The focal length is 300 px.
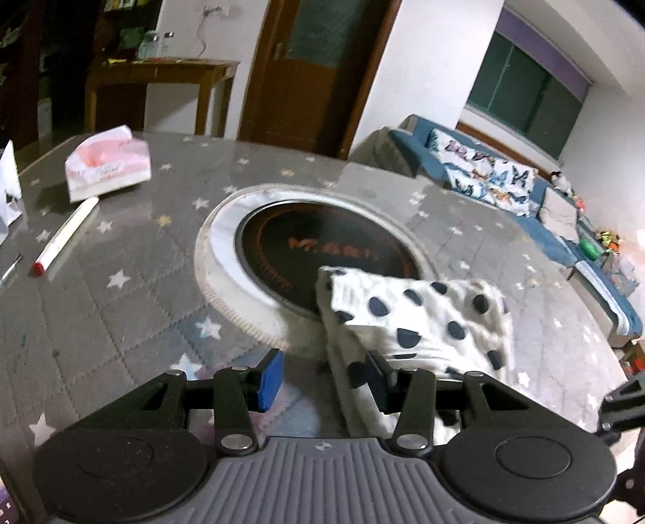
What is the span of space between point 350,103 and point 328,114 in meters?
0.21

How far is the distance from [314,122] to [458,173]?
1202 millimetres

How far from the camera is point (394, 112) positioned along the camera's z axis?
1.97 m

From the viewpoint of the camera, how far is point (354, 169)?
0.61 m

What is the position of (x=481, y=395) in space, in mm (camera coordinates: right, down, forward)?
(47, 34, 77)

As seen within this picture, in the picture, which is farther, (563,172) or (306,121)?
(563,172)

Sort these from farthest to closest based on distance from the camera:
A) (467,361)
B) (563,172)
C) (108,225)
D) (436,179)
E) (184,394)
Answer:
(563,172), (436,179), (108,225), (467,361), (184,394)

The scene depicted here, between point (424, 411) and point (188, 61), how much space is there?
71.35 inches

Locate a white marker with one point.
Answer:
(65, 238)

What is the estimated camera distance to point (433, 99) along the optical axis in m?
1.89

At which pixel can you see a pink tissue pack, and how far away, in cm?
(107, 167), 28.2 cm

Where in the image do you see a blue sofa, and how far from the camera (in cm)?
[524, 202], 214.5 cm

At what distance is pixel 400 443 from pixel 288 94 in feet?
8.17

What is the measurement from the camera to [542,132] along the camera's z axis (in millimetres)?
2594

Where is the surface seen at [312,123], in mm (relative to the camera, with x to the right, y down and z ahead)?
(-105, -1308, 2191)

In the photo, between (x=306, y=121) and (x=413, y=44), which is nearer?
(x=413, y=44)

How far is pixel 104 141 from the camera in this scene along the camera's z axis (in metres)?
0.28

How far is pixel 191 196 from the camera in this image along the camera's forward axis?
1.205 ft

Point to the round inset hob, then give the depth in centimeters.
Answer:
(323, 246), 36.6 centimeters

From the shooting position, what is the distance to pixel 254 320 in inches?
9.90

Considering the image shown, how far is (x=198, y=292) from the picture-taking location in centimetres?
25.4
